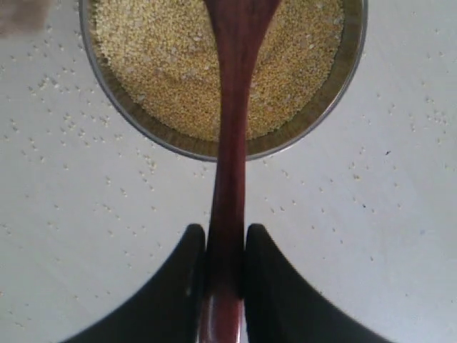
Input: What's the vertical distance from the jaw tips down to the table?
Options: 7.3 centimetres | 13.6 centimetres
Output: 13.6 centimetres
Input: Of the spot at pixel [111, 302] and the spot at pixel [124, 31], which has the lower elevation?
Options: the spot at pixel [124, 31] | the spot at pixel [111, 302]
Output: the spot at pixel [111, 302]
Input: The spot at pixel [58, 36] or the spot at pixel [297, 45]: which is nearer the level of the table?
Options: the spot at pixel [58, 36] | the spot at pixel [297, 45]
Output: the spot at pixel [58, 36]
